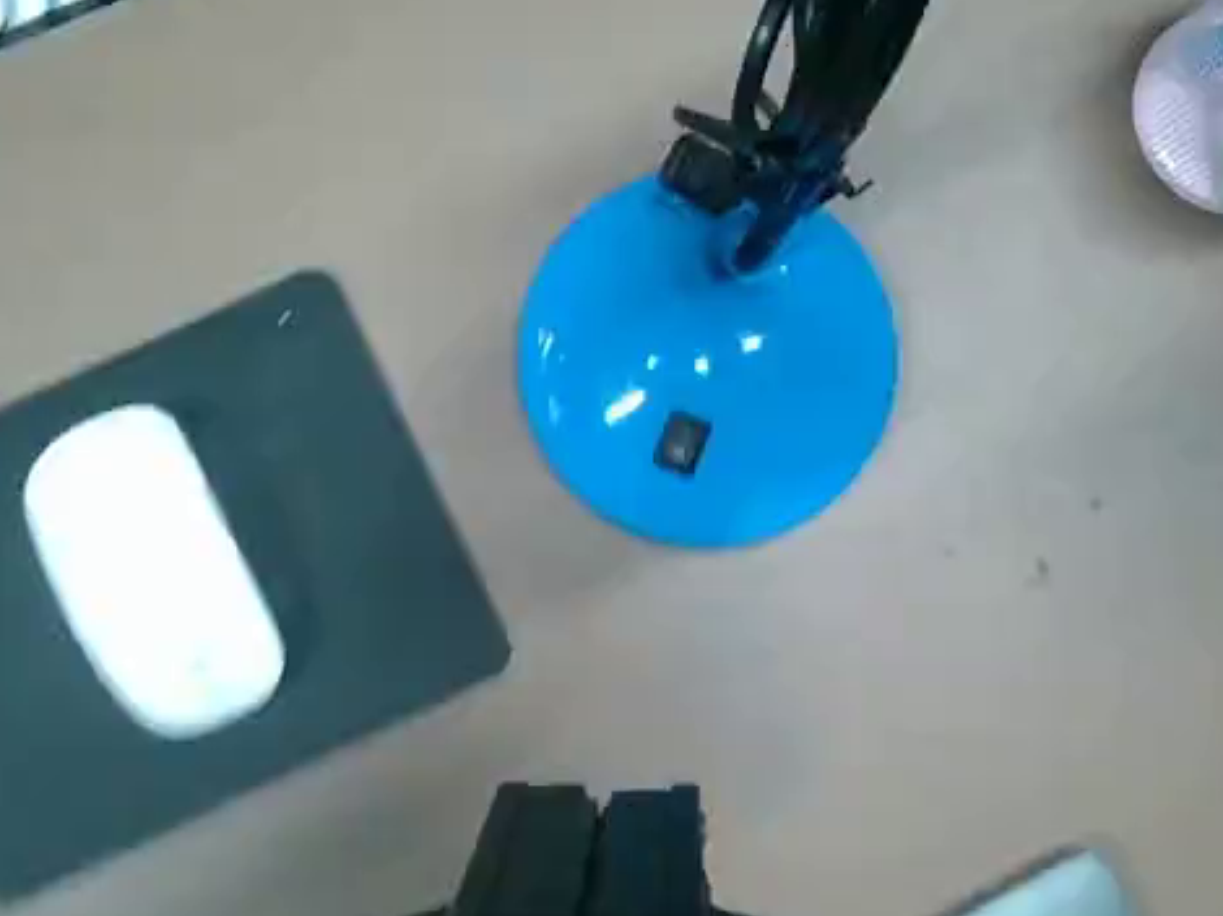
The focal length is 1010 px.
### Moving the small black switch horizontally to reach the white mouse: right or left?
left

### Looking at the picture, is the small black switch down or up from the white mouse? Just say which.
up

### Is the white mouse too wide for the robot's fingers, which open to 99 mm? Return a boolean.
False

